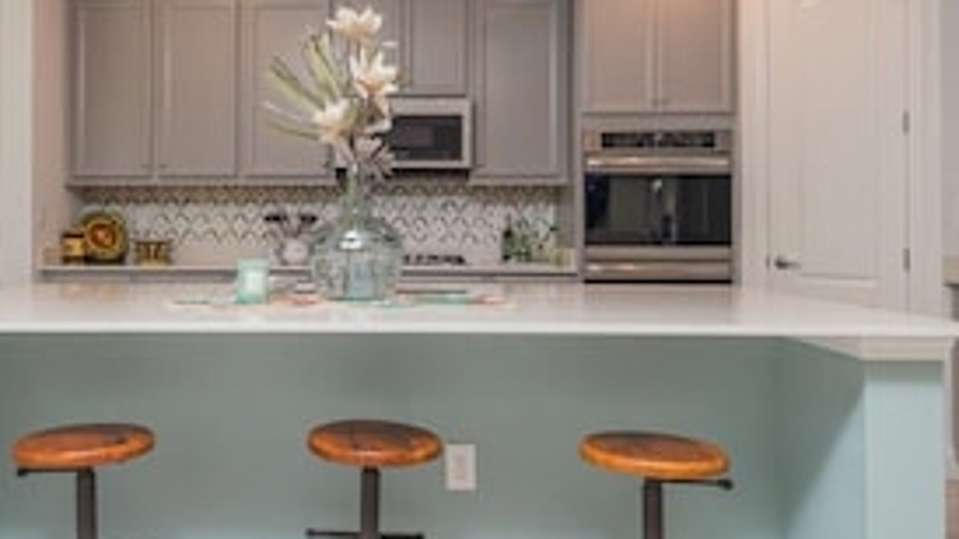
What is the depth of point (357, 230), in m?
2.332
